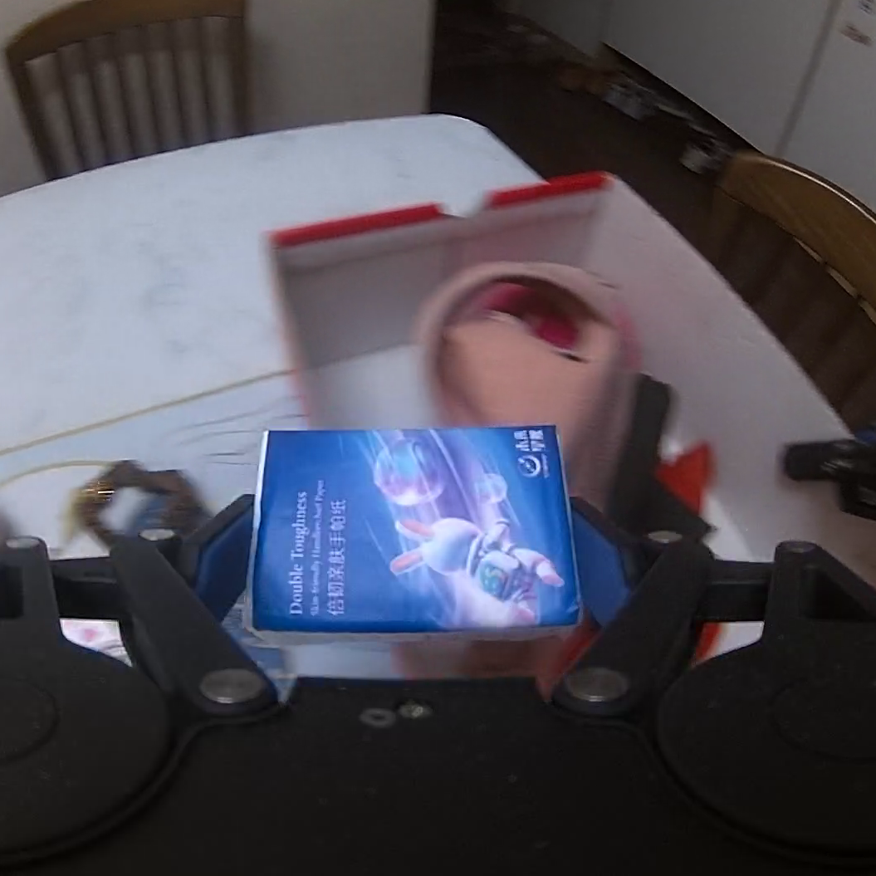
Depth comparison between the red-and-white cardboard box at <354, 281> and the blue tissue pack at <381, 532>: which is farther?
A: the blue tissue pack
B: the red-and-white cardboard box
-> B
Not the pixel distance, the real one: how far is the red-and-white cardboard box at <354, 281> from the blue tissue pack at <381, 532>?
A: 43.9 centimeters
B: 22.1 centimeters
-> B
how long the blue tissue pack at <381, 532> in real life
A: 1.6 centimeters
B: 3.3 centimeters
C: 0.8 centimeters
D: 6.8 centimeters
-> D
